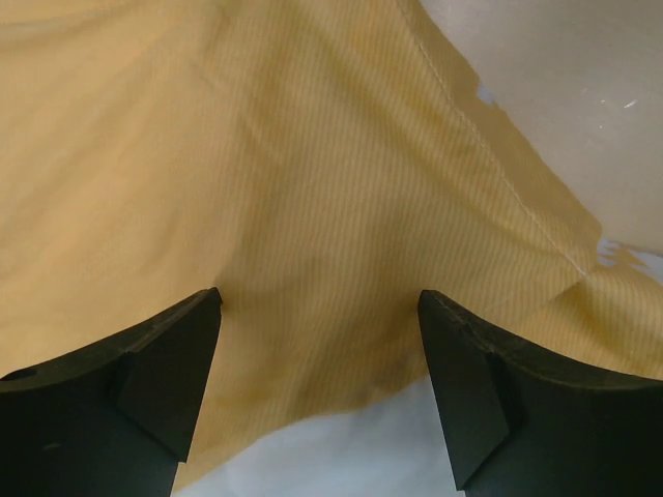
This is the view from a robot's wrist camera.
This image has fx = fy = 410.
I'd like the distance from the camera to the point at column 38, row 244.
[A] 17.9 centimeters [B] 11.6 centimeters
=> A
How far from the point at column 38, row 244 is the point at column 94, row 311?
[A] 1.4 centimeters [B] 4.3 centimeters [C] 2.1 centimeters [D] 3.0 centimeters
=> B
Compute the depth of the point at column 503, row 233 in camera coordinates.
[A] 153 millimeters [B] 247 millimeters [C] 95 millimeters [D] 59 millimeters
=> A
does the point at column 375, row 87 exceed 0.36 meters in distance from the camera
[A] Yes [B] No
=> B
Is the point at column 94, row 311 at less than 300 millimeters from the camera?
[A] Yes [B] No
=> A
